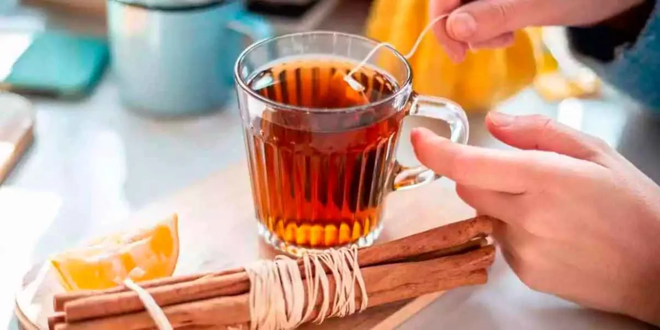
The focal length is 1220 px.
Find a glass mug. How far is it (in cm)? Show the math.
Pixel: (327, 136)
Endpoints: (321, 249), (335, 33)
Size in pixels = √((335 − 321)² + (249 − 33)²) = 216 px
True size ≈ 10.0 cm
Depth = focal length × true size / size in pixels = 1220 × 10.0 / 216 = 56.5 cm
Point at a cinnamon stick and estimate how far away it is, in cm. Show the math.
Pixel: (240, 279)
Endpoints: (68, 312), (490, 230)
Size in pixels = √((490 − 68)² + (312 − 230)²) = 430 px
True size ≈ 18.0 cm
Depth = focal length × true size / size in pixels = 1220 × 18.0 / 430 = 51.1 cm
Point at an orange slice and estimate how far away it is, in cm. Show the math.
Pixel: (121, 258)
Endpoints: (59, 275), (177, 242)
Size in pixels = √((177 − 59)² + (275 − 242)²) = 123 px
True size ≈ 5.4 cm
Depth = focal length × true size / size in pixels = 1220 × 5.4 / 123 = 53.6 cm
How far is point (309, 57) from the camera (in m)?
0.59
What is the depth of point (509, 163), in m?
0.53
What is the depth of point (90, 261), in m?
0.52
